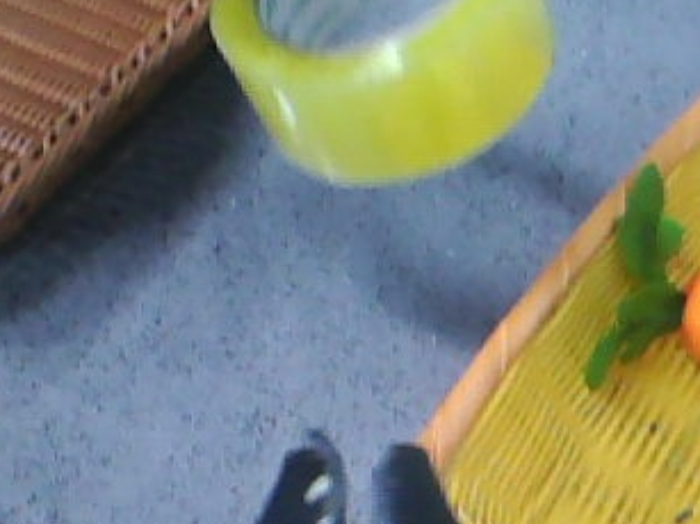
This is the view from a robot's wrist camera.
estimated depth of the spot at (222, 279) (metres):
0.515
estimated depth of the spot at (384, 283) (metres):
0.513
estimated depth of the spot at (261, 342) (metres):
0.493
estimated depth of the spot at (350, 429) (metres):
0.467
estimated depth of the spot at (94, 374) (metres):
0.483
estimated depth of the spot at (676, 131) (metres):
0.478
